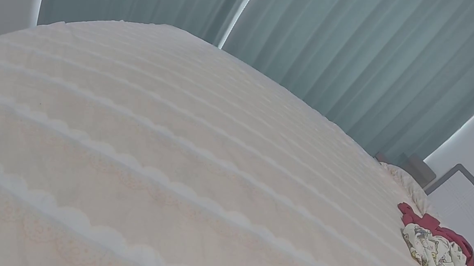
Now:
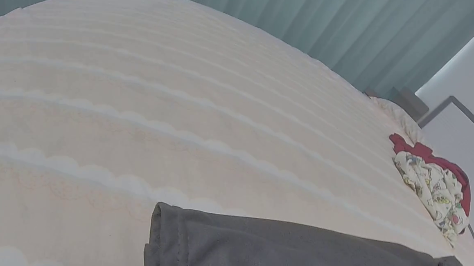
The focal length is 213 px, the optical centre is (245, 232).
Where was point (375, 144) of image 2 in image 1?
[385, 216]
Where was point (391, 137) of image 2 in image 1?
[400, 206]
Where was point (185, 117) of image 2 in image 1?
[208, 182]
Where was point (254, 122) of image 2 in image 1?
[276, 193]
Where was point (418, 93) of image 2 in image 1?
[427, 160]
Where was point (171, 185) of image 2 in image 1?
[186, 263]
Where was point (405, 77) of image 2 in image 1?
[416, 144]
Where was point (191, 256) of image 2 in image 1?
out of view
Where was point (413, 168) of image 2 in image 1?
[421, 241]
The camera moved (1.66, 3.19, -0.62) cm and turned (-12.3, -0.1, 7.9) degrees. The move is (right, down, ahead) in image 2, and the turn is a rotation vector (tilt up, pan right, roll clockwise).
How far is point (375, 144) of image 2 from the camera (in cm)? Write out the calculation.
Match in image 1: (385, 216)
Lens distortion: too large to triangulate
Depth by eye ≈ 50.5 cm
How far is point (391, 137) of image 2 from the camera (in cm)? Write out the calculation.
Match in image 1: (400, 206)
Lens distortion: too large to triangulate
Depth by eye ≈ 68.9 cm
